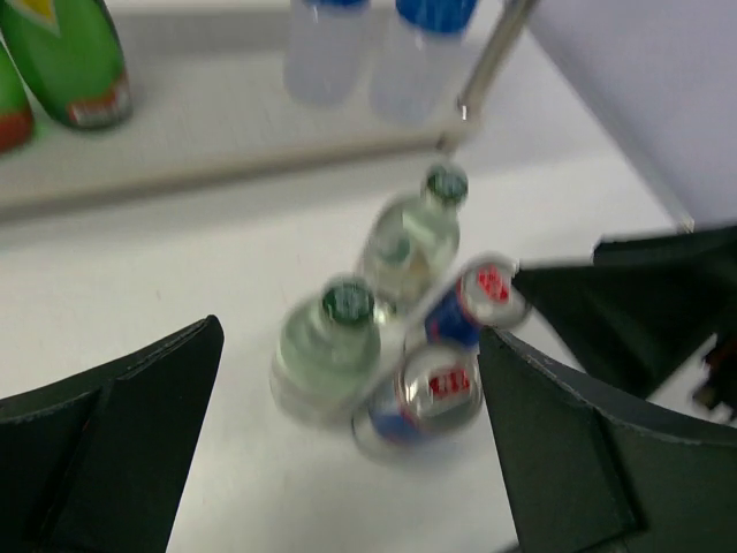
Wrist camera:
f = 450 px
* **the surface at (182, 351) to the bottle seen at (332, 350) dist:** 135 millimeters
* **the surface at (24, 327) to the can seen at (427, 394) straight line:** 309 millimeters
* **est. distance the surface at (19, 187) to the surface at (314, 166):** 257 millimeters
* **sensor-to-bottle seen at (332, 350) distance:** 249 millimeters
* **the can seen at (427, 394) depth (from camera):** 249 millimeters
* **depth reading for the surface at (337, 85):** 418 millimeters
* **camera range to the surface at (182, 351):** 119 millimeters
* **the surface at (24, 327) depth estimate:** 340 millimeters
